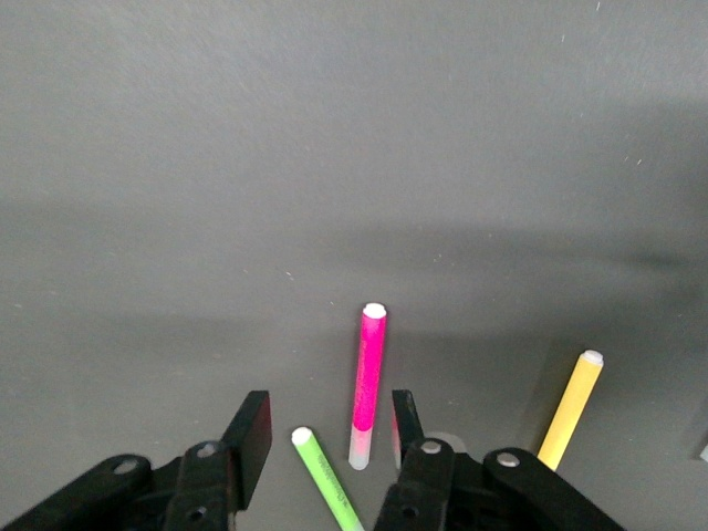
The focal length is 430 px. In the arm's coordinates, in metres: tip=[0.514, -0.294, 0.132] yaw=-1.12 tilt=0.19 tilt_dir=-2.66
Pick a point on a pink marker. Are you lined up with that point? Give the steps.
Pink marker: at (374, 312)
Spot straight below the gripper: (340, 303)
Offset right in the image ≈ 0.023 m
Offset up in the image ≈ -0.005 m
Image right, in the arm's axes = (cos(yaw), sin(yaw)) = (cos(-1.12), sin(-1.12)) = (0.436, -0.900)
Image up, in the arm's axes = (-sin(yaw), cos(yaw)) = (0.900, 0.436)
Move = offset right · image right + offset up · image up = 0.023 · (0.436, -0.900) + (-0.005) · (0.900, 0.436) = (0.006, -0.023) m
Target = tip + move = (0.514, -0.294) + (0.006, -0.023) = (0.520, -0.317) m
Length of the move = √(0.006² + (-0.023)²) = 0.024 m
Lined up (within 0.02 m)? 0.024 ≥ 0.02, so no
